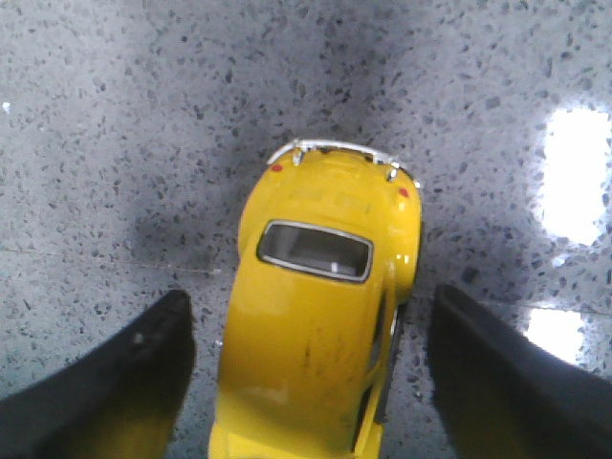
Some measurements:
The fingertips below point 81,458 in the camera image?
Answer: No.
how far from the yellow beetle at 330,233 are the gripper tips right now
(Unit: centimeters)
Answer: It measures 3.1 centimeters.
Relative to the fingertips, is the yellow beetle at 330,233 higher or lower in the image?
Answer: In the image, the yellow beetle at 330,233 appears higher than the fingertips.
